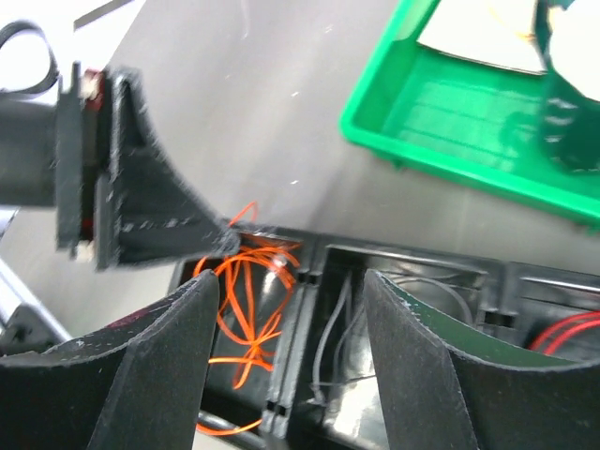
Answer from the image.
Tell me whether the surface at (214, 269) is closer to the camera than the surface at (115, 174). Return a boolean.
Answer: False
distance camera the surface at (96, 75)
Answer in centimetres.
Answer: 17.8 cm
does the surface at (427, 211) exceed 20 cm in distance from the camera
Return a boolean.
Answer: True
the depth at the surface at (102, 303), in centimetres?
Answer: 43.6 cm
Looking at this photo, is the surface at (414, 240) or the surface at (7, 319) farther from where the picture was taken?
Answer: The surface at (7, 319)
